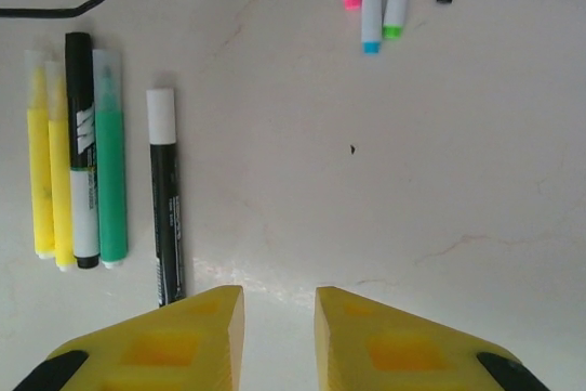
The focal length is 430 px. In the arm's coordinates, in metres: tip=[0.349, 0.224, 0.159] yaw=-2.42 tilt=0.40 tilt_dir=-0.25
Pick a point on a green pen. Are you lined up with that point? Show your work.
Green pen: at (106, 61)
Spot straight below the gripper: (340, 180)
Offset right in the picture ≈ -0.136 m
Offset up in the picture ≈ 0.065 m
Picture right, in the arm's axes = (cos(yaw), sin(yaw)) = (cos(-2.42), sin(-2.42)) = (-0.751, -0.661)
Picture up, in the arm's axes = (-sin(yaw), cos(yaw)) = (0.661, -0.751)
Move = offset right · picture right + offset up · picture up = -0.136 · (-0.751, -0.661) + 0.065 · (0.661, -0.751) = (0.145, 0.041) m
Target = tip + move = (0.349, 0.224) + (0.145, 0.041) = (0.494, 0.265) m
Distance to move = √(0.145² + 0.041²) = 0.151 m
Lined up (within 0.02 m)? 0.151 ≥ 0.02, so no
